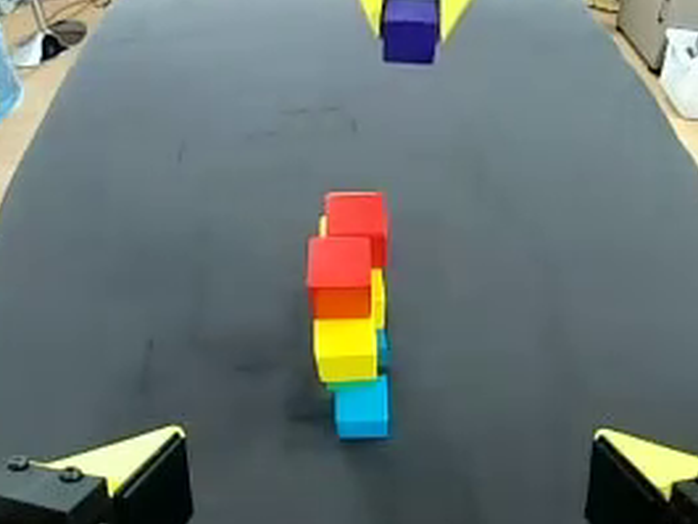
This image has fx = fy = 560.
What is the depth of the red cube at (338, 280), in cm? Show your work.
True size ~ 3.9 cm
Opposite edges: (338, 238), (338, 317)
Size in the image = 317 - 238 = 79 px
Distance from the camera = focal length * true size / size in the image = 560 * 3.9 / 79 = 27.6 cm
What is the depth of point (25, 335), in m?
0.358
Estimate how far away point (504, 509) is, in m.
0.300
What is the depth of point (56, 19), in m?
2.235
